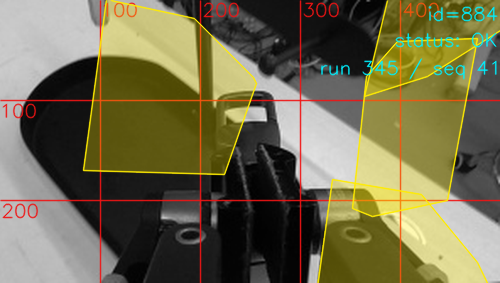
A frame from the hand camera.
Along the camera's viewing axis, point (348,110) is 130.7 centimetres out.
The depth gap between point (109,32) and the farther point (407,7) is 103.5 centimetres.
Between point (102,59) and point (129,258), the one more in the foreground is point (129,258).
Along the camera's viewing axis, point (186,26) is 49.7 centimetres out.
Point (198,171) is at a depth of 33.3 centimetres.
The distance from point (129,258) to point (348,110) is 129.3 centimetres.
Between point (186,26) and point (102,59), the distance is 15.5 centimetres.
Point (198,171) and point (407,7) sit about 141.9 centimetres from each other.
